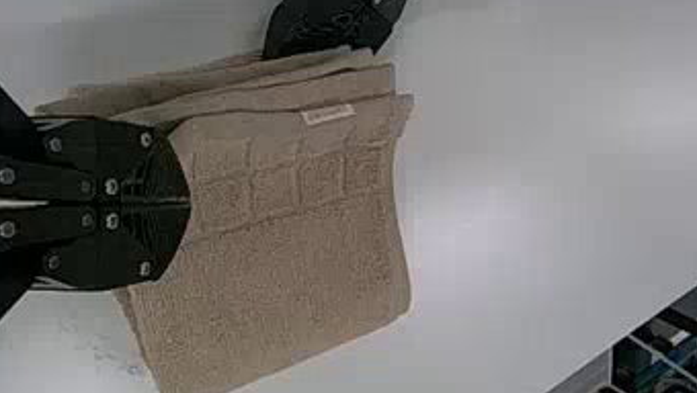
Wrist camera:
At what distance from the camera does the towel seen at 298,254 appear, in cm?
27.2 centimetres or so.
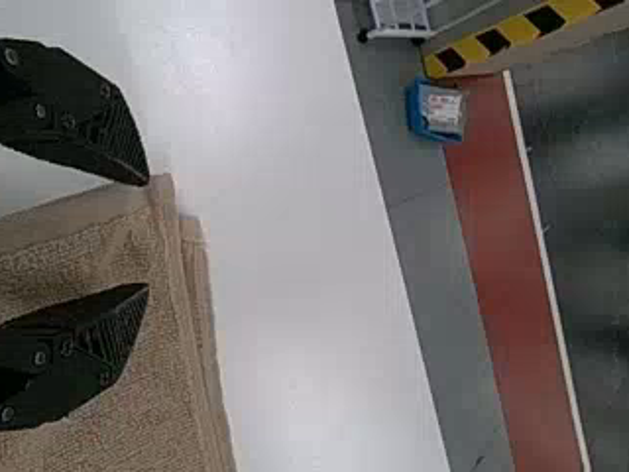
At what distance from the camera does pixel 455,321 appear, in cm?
196.5 centimetres or so.
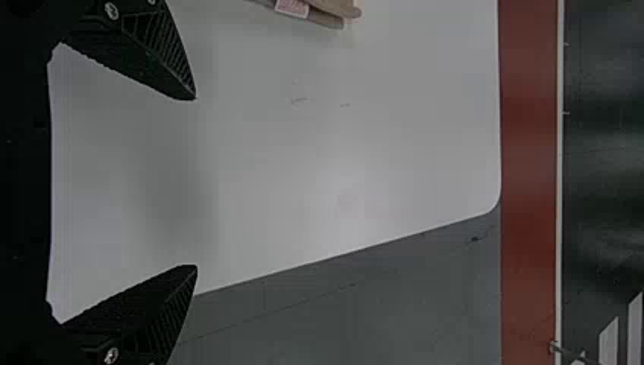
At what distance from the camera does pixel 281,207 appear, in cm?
26.9 centimetres or so.
